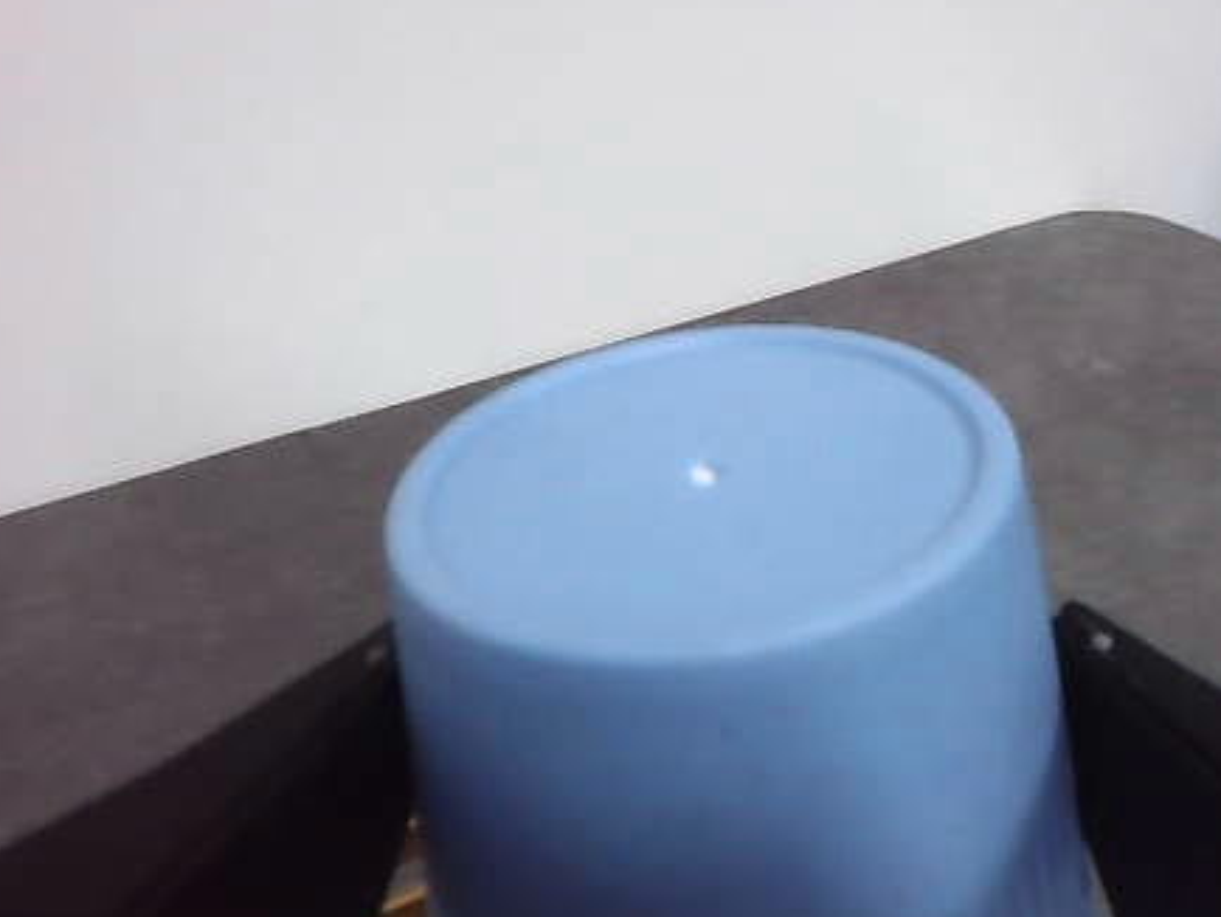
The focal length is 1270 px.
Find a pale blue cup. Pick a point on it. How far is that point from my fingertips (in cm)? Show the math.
Where the fingertips would meet: at (740, 650), depth ≈ 13.3 cm
Pale blue cup: at (730, 673), depth ≈ 9.0 cm
Forward = object depth - fingertip depth = 9.0 - 13.3 = -4.3 cm
Right of the fingertips ≈ -0.1 cm
Down from the fingertips ≈ -0.7 cm
Total distance = sqrt(forward^2 + right^2 + down^2) = sqrt((-4.3)^2 + (-0.1)^2 + (-0.7)^2) = 4.4 cm
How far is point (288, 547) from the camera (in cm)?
55.0
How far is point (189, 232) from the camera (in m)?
0.565
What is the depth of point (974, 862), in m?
0.101
